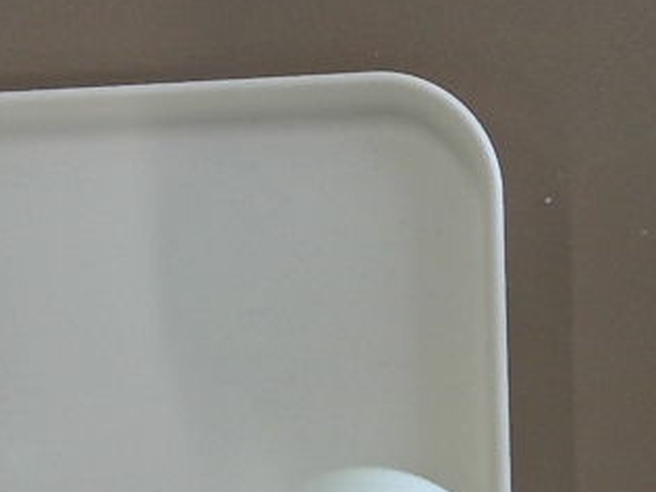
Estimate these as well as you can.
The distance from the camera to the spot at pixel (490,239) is 10.2 inches.
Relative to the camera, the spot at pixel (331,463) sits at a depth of 11.0 inches.
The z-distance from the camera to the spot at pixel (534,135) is 10.3 inches.
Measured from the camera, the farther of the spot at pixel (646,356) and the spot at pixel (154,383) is the spot at pixel (154,383).
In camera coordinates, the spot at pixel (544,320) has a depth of 10.3 inches.
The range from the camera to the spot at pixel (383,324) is 10.8 inches.
